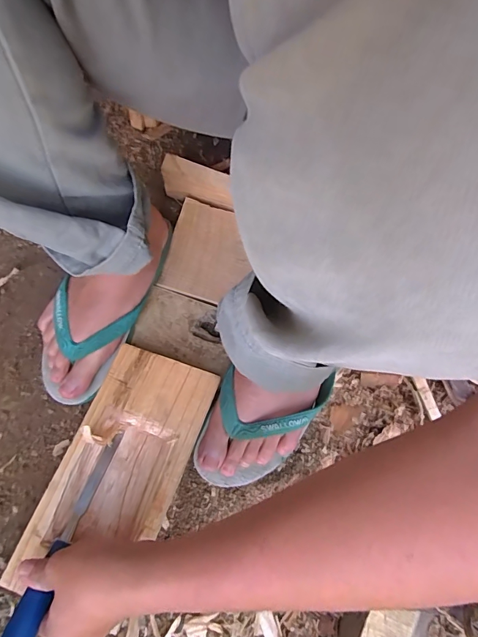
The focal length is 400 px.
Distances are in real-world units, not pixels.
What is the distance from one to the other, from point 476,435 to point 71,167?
0.301 meters

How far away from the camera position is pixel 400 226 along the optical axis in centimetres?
6.5

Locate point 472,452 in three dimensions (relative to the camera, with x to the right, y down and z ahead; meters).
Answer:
(0.102, 0.059, 0.181)

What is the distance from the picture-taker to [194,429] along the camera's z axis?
0.428 m

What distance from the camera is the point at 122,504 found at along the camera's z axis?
41.9 centimetres

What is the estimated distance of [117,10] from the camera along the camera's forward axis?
24.0cm

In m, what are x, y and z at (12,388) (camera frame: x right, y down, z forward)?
(-0.267, 0.082, 0.460)

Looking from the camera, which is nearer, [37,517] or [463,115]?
[463,115]

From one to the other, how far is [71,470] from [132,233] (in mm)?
246

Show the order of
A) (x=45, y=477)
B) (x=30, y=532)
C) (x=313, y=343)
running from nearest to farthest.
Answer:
1. (x=313, y=343)
2. (x=30, y=532)
3. (x=45, y=477)

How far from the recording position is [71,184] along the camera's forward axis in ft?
0.993

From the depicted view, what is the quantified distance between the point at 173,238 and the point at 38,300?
189 mm

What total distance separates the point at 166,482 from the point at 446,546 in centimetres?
29.5

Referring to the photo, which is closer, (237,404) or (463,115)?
(463,115)

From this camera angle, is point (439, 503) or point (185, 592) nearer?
point (439, 503)

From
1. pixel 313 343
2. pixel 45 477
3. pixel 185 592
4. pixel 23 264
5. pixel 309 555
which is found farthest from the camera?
pixel 23 264

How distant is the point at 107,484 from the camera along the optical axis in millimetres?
425

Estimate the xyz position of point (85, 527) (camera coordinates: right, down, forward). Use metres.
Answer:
(-0.158, 0.215, 0.400)

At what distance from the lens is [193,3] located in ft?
0.904

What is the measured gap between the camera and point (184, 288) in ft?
1.681

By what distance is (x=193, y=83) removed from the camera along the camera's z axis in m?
0.321

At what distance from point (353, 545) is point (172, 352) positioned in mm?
334

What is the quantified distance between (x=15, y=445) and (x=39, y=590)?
0.564 ft
